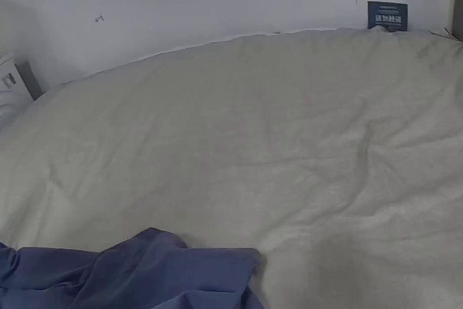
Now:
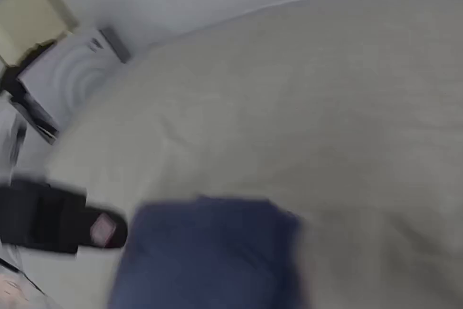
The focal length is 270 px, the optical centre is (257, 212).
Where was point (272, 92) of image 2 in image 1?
[133, 142]
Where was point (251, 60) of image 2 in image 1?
[129, 110]
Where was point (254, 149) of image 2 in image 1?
[107, 192]
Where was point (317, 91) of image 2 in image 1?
[165, 141]
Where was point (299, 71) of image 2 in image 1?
[159, 122]
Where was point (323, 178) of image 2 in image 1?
[146, 214]
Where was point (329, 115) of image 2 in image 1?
[166, 162]
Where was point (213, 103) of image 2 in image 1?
[90, 151]
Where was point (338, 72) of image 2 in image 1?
[187, 122]
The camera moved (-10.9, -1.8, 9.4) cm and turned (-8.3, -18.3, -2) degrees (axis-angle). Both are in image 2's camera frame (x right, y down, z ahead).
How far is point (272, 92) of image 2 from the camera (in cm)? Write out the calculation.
Match in image 1: (133, 142)
Lens distortion: too large to triangulate
Estimated depth ≈ 45.4 cm
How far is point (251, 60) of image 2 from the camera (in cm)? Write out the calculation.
Match in image 1: (129, 110)
Lens distortion: too large to triangulate
Estimated depth ≈ 59.6 cm
